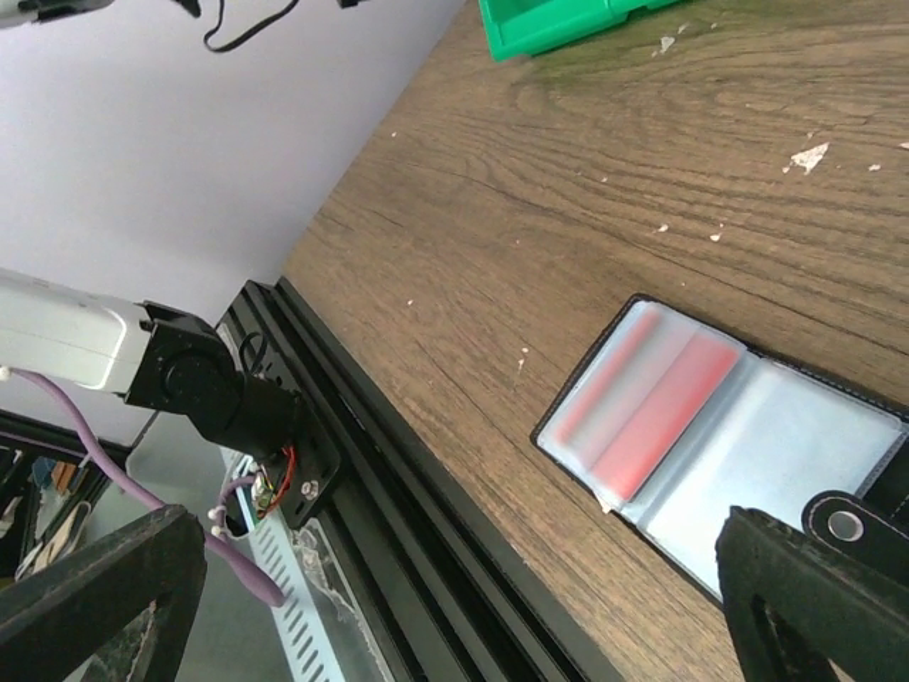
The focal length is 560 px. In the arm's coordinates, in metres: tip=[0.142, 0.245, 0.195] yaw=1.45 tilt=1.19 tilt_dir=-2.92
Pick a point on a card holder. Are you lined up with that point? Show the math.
Card holder: pixel (679, 422)
Spot straight below the gripper: (766, 650)
Error right in the image ≈ -0.005 m
Error up in the image ≈ 0.091 m
Image right, in the arm's axes = (cos(yaw), sin(yaw)) = (cos(1.45), sin(1.45)) = (0.121, 0.993)
Image up, in the arm's axes = (-sin(yaw), cos(yaw)) = (-0.993, 0.121)
Move = error right × image right + error up × image up = -0.005 × (0.121, 0.993) + 0.091 × (-0.993, 0.121) = (-0.091, 0.006) m
New position = tip + move = (0.142, 0.245) + (-0.091, 0.006) = (0.051, 0.251) m
Distance to move = √((-0.091)² + 0.006²) = 0.091 m
Lined up (within 0.02 m)? 0.091 ≥ 0.02, so no
